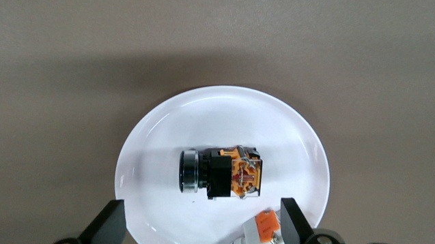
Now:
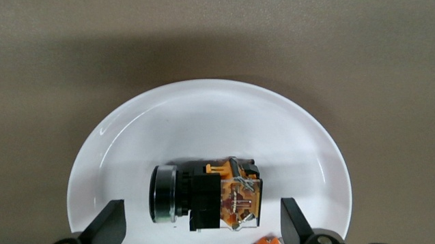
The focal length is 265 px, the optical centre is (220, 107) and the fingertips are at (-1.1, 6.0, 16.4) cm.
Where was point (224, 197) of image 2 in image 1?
[234, 172]
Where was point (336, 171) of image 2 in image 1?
[318, 157]
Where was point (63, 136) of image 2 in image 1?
[111, 130]
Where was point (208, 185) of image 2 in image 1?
[222, 163]
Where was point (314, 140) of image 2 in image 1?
[301, 132]
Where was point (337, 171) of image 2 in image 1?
[318, 157]
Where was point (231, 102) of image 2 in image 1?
[239, 103]
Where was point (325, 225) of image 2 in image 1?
[310, 196]
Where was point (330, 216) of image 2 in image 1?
[313, 189]
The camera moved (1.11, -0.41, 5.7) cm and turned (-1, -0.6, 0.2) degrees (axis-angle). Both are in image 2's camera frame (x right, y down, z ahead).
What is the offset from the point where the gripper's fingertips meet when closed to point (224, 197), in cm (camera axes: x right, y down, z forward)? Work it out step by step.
Match in image 1: (234, 172)
Lens distortion: small
Corrected for the turn = (234, 172) rotated by (1, 0.6, -0.2) degrees = (237, 167)
Disparity in y = 167 - 197 = -30 px
Pixels from centre = 167 - 107 = 60 px
Depth = (focal length * move down - pixels from centre * move ahead) / disparity = (265 * (-0.41) - 60 * 5.7) / (-30) = (-108.65 - 342) / (-30) = -450.65 / (-30) = 15.0 cm
Right of the camera = (x - centre x) * depth / focal length = (224 - 220) * 15.0 / 265 = 0.2 cm
Down from the camera = (y - centre y) * depth / focal length = (197 - 107) * 15.0 / 265 = 5.1 cm
From the fingertips = (right, down, depth) - fingertips = (0.2, 5.1, 15.0) - (-1.1, 6.0, 16.4) = (1.3, -0.9, -1.4) cm
Between the fingers? yes
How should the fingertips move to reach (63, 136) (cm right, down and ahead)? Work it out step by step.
Match in image 1: (111, 130)
Lens distortion: small
Corrected for the turn = (111, 130) rotated by (1, 0.6, -0.2) degrees = (114, 126)
Disparity in x = 114 - 63 = 51 px
Pixels from centre = 114 - 220 = -106 px
Depth = (focal length * move right - pixels from centre * move ahead) / disparity = (265 * 1.11 - (-106) * 5.7) / 51 = (294.15 - (-604.2)) / 51 = 898.35 / 51 = 17.6 cm
Right of the camera = (x - centre x) * depth / focal length = (63 - 220) * 17.6 / 265 = -10.4 cm
Down from the camera = (y - centre y) * depth / focal length = (136 - 107) * 17.6 / 265 = 1.9 cm
From the fingertips = (right, down, depth) - fingertips = (-10.4, 1.9, 17.6) - (-1.1, 6.0, 16.4) = (-9.3, -4.1, 1.2) cm
Between the fingers? no
